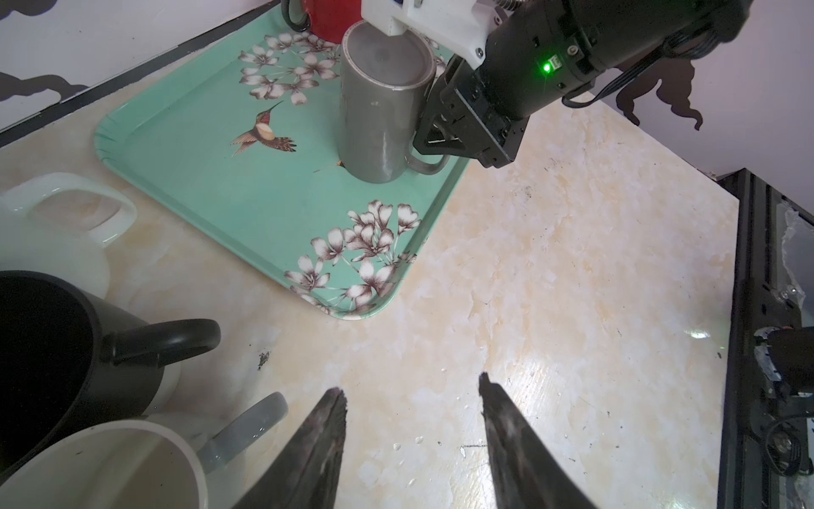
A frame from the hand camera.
**Question:** If a background remover erased everything farther away than the nearer of the handle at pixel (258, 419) and the red mug, would the handle be erased?
**Answer:** no

**Question:** I want to add a text label beside the handle on its side facing the gripper. Should it go to the right or left of the handle?
**Answer:** right

**Question:** Would the lens need a shorter focus distance for the handle than for the red mug?
**Answer:** yes

